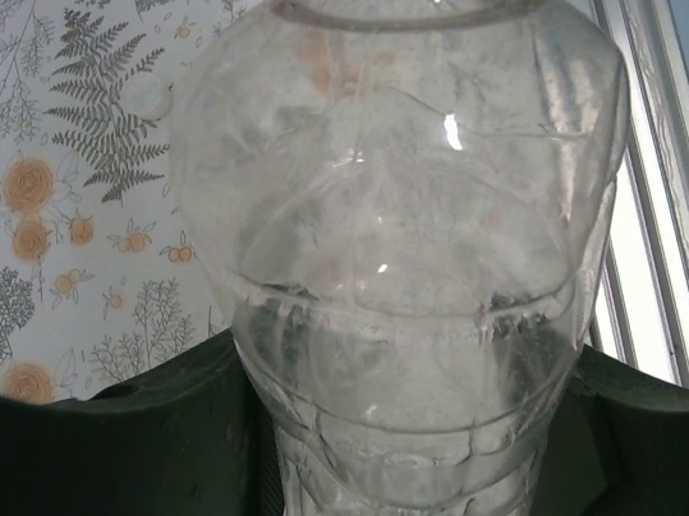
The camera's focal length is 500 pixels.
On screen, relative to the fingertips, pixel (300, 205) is higher.
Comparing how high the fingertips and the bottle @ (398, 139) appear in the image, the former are lower.
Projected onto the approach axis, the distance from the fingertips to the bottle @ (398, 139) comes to 0.184 meters.
